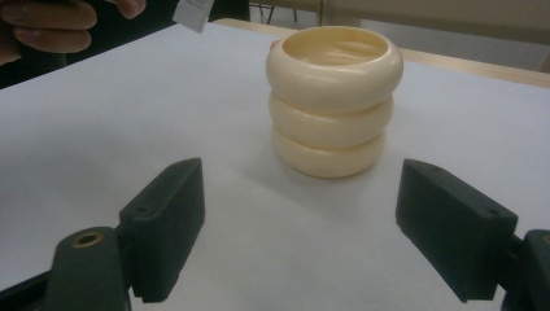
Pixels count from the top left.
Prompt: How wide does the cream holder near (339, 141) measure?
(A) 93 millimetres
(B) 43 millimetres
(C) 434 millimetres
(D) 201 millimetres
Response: (A) 93 millimetres

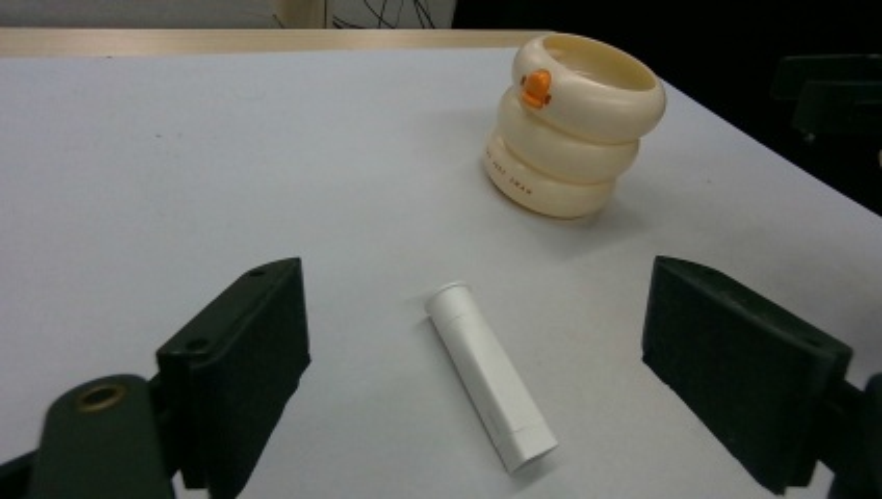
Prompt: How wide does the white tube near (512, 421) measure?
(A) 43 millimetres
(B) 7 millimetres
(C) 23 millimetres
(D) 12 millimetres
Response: (C) 23 millimetres

